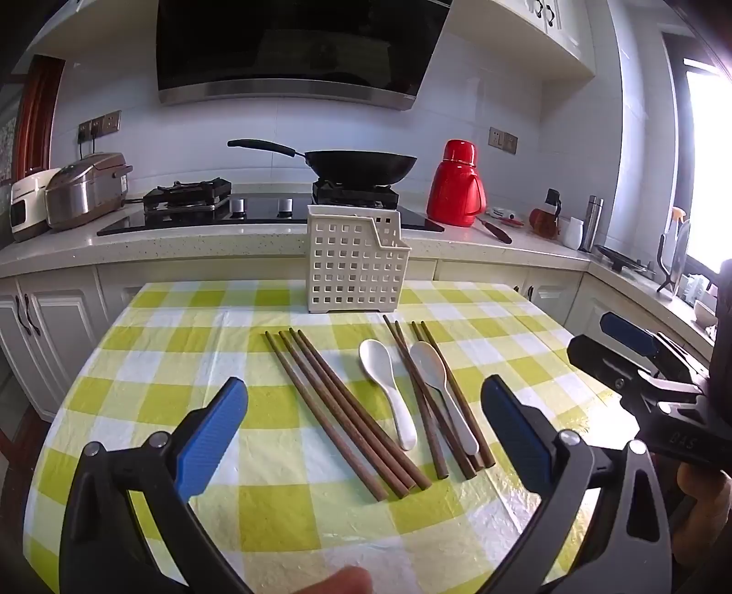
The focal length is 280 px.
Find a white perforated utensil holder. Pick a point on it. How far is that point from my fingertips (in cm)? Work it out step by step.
Where the fingertips would meet: at (364, 374), depth ≈ 13.1 cm
White perforated utensil holder: at (359, 254), depth ≈ 38.8 cm
Ahead = object depth - fingertip depth = 38.8 - 13.1 = 25.7 cm
Right of the fingertips ≈ -0.6 cm
Down from the fingertips ≈ -9.8 cm
Distance = sqrt(ahead^2 + right^2 + down^2) = sqrt(25.7^2 + (-0.6)^2 + (-9.8)^2) = 27.5 cm
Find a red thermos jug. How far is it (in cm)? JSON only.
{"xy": [456, 194], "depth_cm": 67.6}
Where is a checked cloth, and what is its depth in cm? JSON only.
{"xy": [288, 512], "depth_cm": 15.8}
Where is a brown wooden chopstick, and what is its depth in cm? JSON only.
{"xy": [377, 490], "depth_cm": 18.2}
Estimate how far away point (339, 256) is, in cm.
38.3
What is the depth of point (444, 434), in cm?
24.0
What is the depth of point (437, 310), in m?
0.474
